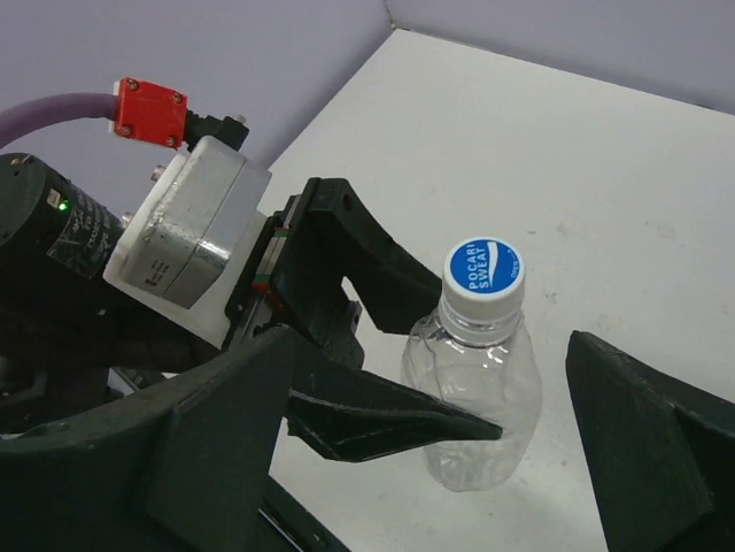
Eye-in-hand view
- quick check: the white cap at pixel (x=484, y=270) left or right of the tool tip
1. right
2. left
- 1
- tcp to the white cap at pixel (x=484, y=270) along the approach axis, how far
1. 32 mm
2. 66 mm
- 1
